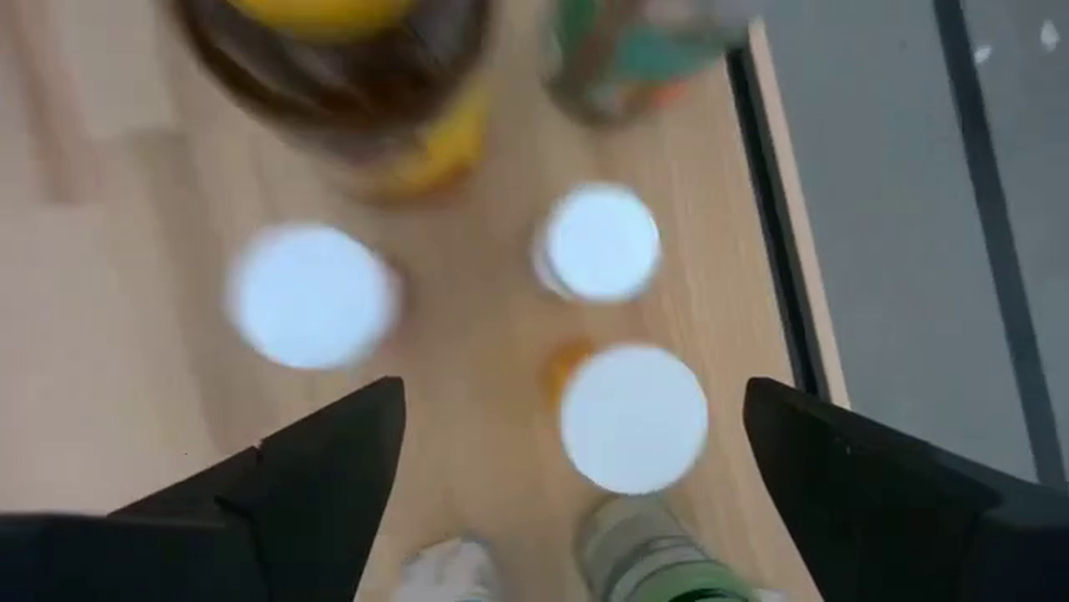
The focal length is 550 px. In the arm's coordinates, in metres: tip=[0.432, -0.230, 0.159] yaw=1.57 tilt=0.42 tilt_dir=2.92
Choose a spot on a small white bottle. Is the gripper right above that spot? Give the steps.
Small white bottle: at (595, 253)
Going straight down, the gripper lands at: (530, 362)
Error right in the image ≈ 0.013 m
Error up in the image ≈ 0.036 m
Image right, in the arm's axes = (cos(yaw), sin(yaw)) = (cos(1.57), sin(1.57)) = (0.001, 1.000)
Image up, in the arm's axes = (-sin(yaw), cos(yaw)) = (-1.000, 0.001)
Move = error right × image right + error up × image up = 0.013 × (0.001, 1.000) + 0.036 × (-1.000, 0.001) = (-0.036, 0.013) m
New position = tip + move = (0.432, -0.230) + (-0.036, 0.013) = (0.396, -0.217) m
Length of the move = √((-0.036)² + 0.013²) = 0.038 m
Lined up (within 0.02 m)? 0.038 ≥ 0.02, so no
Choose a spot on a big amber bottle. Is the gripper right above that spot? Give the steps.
Big amber bottle: at (351, 69)
Going straight down, the gripper lands at: (530, 362)
Error right in the image ≈ -0.048 m
Error up in the image ≈ 0.068 m
Image right, in the arm's axes = (cos(yaw), sin(yaw)) = (cos(1.57), sin(1.57)) = (0.001, 1.000)
Image up, in the arm's axes = (-sin(yaw), cos(yaw)) = (-1.000, 0.001)
Move = error right × image right + error up × image up = -0.048 × (0.001, 1.000) + 0.068 × (-1.000, 0.001) = (-0.068, -0.048) m
New position = tip + move = (0.432, -0.230) + (-0.068, -0.048) = (0.364, -0.278) m
Length of the move = √((-0.068)² + (-0.048)²) = 0.083 m
Lined up (within 0.02 m)? 0.083 ≥ 0.02, so no
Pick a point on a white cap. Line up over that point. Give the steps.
White cap: at (632, 400)
Going straight down, the gripper lands at: (530, 362)
Error right in the image ≈ 0.023 m
Error up in the image ≈ -0.006 m
Image right, in the arm's axes = (cos(yaw), sin(yaw)) = (cos(1.57), sin(1.57)) = (0.001, 1.000)
Image up, in the arm's axes = (-sin(yaw), cos(yaw)) = (-1.000, 0.001)
Move = error right × image right + error up × image up = 0.023 × (0.001, 1.000) + (-0.006) × (-1.000, 0.001) = (0.006, 0.023) m
New position = tip + move = (0.432, -0.230) + (0.006, 0.023) = (0.438, -0.207) m
Length of the move = √(0.006² + 0.023²) = 0.024 m
Lined up before moving (within 0.02 m)? 0.024 ≥ 0.02, so no
